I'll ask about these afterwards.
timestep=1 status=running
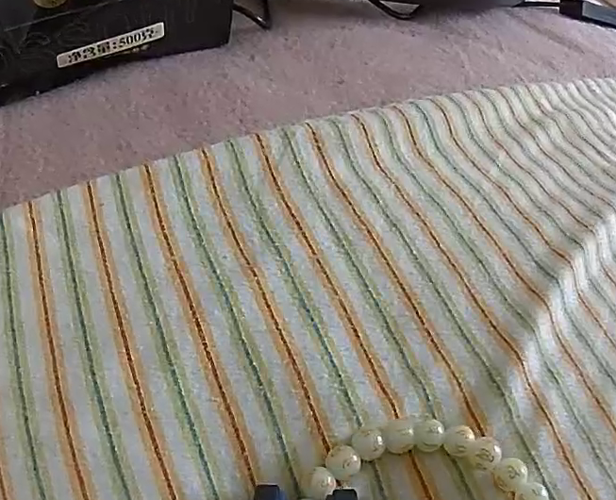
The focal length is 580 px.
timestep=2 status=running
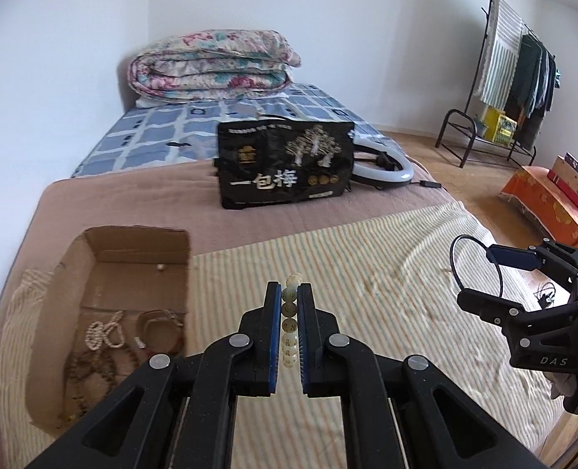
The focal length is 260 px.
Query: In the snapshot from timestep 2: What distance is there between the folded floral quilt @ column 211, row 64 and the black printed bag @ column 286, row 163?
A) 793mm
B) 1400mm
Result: A
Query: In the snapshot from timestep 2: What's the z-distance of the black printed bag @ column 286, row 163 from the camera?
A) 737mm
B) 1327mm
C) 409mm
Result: C
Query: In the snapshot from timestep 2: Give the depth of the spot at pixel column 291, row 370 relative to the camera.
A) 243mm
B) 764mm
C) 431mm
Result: A
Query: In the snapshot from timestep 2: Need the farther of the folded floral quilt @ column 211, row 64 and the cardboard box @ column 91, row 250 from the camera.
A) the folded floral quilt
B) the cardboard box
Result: A
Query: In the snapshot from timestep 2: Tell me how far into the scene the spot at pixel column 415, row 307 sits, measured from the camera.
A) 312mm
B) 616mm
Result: A
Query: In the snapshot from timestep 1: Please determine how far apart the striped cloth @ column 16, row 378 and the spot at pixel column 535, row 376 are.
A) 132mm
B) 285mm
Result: A
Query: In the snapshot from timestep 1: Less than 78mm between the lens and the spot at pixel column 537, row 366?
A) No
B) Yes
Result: A
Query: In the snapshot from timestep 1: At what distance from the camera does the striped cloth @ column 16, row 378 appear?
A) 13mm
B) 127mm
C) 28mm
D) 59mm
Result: B
